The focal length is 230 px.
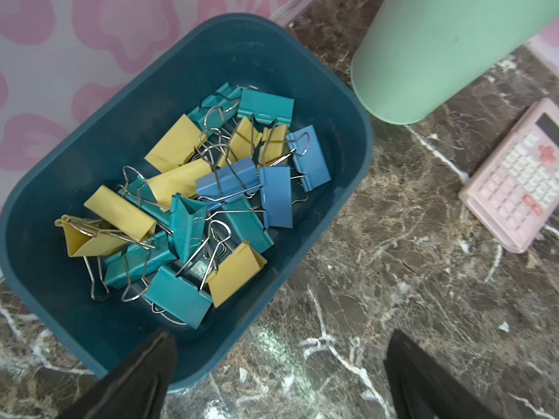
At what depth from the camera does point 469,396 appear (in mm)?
64

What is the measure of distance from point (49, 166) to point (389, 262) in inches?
11.16

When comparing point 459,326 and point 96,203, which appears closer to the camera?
point 96,203

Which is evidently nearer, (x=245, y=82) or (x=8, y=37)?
(x=8, y=37)

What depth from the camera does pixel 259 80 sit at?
0.781 ft

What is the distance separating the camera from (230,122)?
227mm

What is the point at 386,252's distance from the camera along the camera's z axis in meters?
0.24

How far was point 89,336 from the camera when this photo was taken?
5.79 inches

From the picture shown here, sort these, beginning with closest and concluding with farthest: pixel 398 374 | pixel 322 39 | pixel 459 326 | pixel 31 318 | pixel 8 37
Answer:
pixel 398 374
pixel 8 37
pixel 31 318
pixel 459 326
pixel 322 39

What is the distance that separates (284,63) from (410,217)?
18.8cm

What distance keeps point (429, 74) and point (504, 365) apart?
0.27 m

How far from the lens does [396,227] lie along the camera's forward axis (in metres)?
0.24

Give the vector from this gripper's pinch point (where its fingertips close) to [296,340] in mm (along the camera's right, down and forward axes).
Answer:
(16, 61, 117)

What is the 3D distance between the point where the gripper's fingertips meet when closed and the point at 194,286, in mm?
124

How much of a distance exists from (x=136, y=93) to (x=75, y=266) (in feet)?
0.44

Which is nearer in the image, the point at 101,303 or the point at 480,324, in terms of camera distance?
the point at 101,303

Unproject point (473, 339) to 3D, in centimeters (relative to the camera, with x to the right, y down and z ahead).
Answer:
(19.0, 11.9, 23.1)

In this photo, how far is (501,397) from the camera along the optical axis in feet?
0.74

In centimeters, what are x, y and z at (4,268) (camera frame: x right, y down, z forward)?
(-16.6, 3.3, 14.0)

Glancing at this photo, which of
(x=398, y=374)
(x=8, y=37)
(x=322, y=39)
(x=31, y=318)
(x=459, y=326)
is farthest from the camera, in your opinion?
(x=322, y=39)

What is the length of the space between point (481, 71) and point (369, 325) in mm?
218

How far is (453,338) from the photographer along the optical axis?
0.23m

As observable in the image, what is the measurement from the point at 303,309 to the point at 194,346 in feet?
0.32

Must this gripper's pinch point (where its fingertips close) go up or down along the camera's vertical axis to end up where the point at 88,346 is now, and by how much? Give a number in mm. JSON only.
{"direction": "down", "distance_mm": 28}

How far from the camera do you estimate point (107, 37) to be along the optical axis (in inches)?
7.49

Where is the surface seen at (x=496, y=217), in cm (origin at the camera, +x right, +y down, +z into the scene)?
(21.8, 0.8, 23.7)

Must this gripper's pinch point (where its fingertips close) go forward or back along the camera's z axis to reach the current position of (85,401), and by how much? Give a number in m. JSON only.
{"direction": "back", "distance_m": 0.036}
